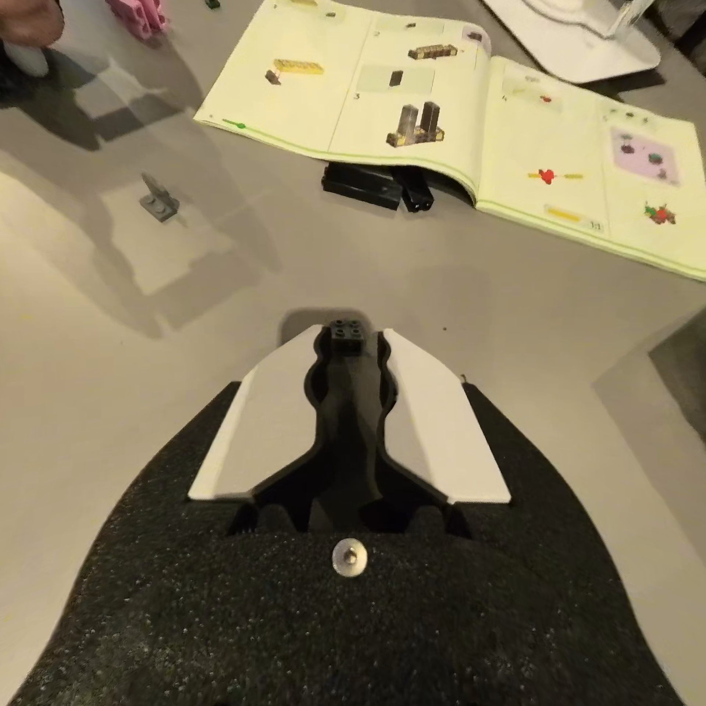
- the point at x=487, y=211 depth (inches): 8
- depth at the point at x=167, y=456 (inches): 3
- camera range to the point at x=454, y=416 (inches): 3
